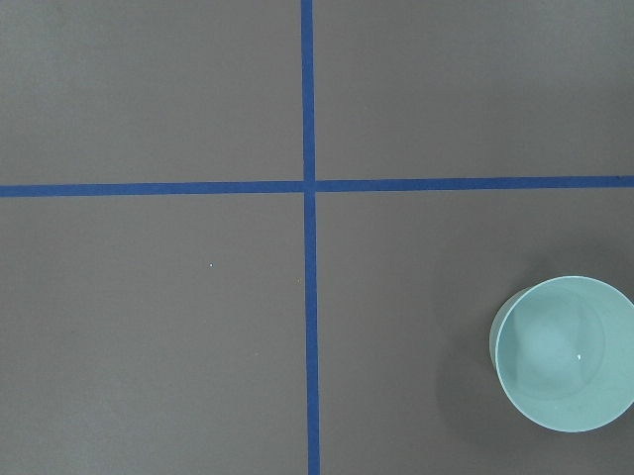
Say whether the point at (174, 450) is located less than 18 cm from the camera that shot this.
no
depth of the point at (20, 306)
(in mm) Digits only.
401
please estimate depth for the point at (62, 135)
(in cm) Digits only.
40.1
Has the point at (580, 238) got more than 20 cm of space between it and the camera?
yes
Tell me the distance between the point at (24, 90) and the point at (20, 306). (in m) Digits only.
0.190
